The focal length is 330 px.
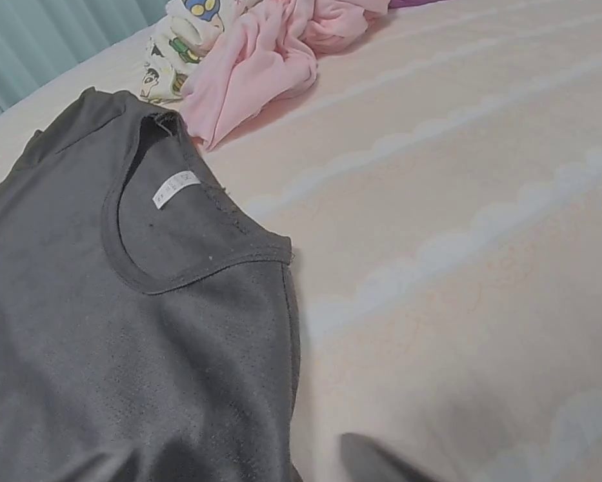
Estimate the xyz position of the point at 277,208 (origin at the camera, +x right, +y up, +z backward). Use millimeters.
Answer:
(-11, 16, -167)

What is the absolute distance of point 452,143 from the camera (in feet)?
0.578

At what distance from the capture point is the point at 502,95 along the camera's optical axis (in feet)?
0.664

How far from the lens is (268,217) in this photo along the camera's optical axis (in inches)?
6.45

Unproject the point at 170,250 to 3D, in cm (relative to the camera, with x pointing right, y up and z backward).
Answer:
(-6.5, -0.4, -15.9)

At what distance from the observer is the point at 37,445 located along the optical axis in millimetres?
91

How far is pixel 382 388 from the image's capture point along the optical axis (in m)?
0.099

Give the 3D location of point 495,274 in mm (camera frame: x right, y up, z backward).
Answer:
(73, -11, -118)

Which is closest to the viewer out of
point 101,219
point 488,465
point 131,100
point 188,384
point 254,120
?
point 488,465

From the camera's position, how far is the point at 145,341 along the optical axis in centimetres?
12.2

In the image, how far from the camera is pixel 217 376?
0.348ft

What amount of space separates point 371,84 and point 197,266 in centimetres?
19.2

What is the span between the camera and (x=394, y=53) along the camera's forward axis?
27.9 cm

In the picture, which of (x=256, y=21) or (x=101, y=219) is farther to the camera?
(x=256, y=21)

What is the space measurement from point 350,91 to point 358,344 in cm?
19.5

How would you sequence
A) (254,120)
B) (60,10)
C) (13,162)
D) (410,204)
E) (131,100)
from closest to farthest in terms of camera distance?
1. (410,204)
2. (254,120)
3. (131,100)
4. (13,162)
5. (60,10)

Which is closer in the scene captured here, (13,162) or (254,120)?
(254,120)

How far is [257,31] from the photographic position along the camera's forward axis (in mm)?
237

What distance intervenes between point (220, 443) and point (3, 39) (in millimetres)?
1773

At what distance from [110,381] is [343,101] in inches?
8.78

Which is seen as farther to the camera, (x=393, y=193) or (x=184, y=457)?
(x=393, y=193)

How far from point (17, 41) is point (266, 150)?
162.8 cm

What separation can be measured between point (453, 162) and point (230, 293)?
0.127 metres
